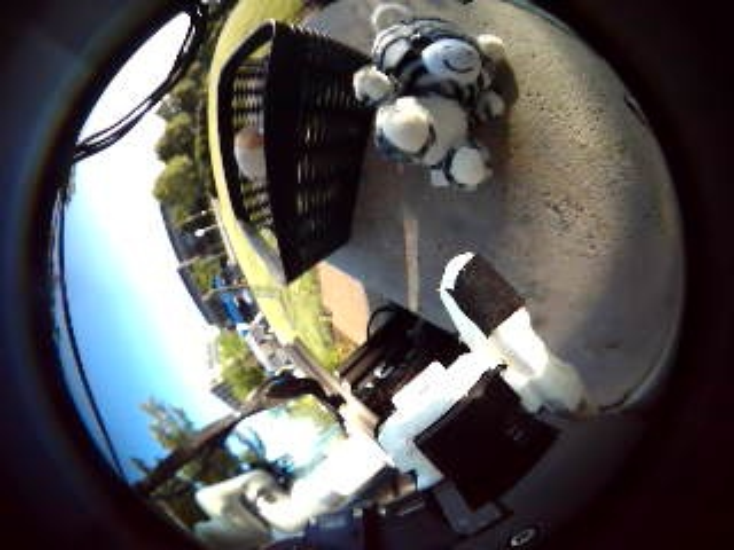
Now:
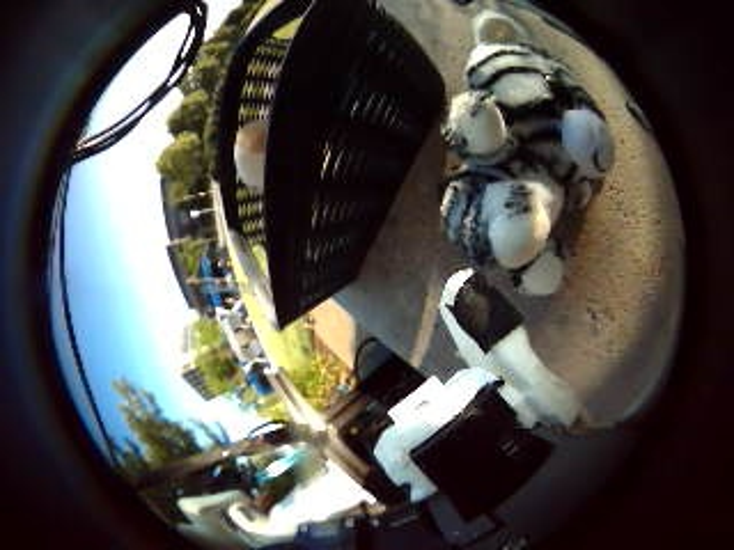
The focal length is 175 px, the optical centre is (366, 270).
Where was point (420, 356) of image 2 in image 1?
[416, 296]
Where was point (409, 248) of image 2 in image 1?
[382, 196]
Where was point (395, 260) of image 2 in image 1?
[375, 209]
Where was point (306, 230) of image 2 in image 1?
[295, 183]
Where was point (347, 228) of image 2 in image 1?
[327, 183]
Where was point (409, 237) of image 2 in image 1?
[380, 186]
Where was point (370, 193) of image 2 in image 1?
[339, 155]
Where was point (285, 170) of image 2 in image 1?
[276, 141]
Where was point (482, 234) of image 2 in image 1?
[382, 136]
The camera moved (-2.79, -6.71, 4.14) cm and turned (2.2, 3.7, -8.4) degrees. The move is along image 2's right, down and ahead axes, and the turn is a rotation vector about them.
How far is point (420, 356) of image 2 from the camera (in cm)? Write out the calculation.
Match in image 1: (416, 296)
Lens distortion: too large to triangulate
Depth by eye ≈ 24.8 cm
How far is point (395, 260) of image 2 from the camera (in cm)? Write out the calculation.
Match in image 1: (375, 209)
Lens distortion: small
With the camera's turn undone = (375, 209) rotated by (-2.2, -3.7, 8.4) degrees = (372, 218)
Shift in y = 218 − 260 = -42 px
Pixels from centre = 218 − 270 = -52 px
Depth = (focal length × move down − pixels from centre × move ahead) ÷ shift = (175 × (-6.71) − (-52) × 4.14) ÷ (-42) = (-1174.25 − (-215.28)) ÷ (-42) = -958.97 ÷ (-42) = 22.8 cm
